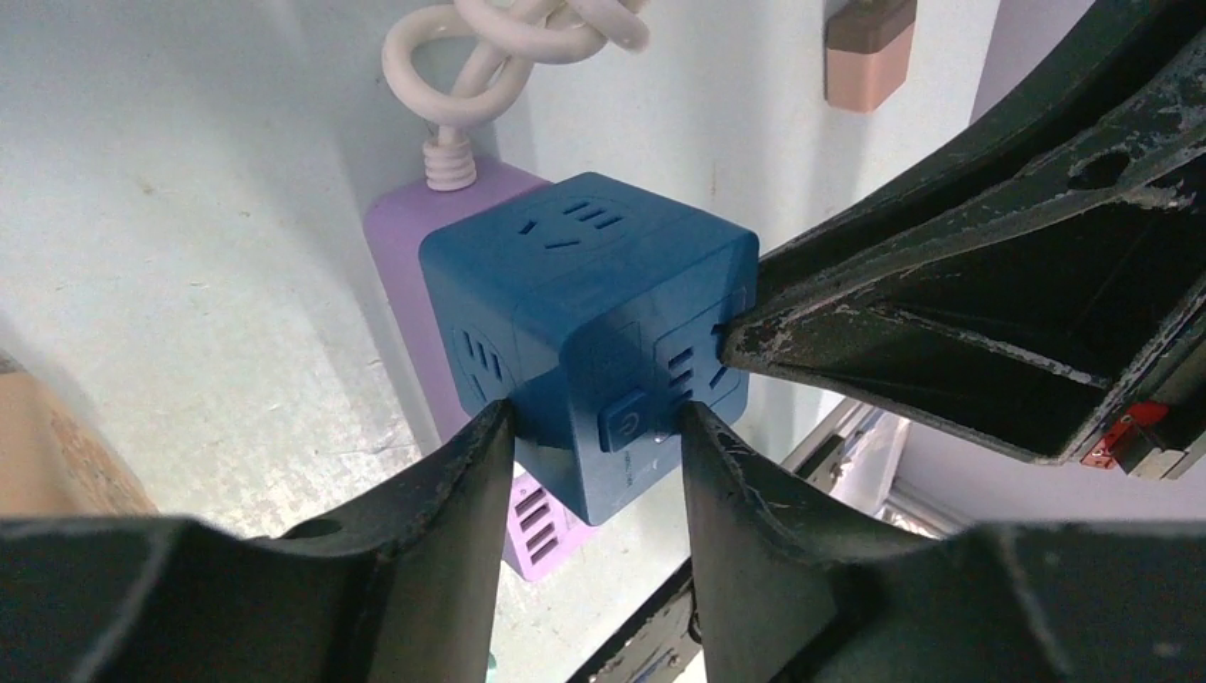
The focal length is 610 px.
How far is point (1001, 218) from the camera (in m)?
0.116
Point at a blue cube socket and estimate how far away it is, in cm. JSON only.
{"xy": [592, 278], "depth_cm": 12.7}
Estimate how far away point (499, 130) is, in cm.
18.8
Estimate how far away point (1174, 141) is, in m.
0.100
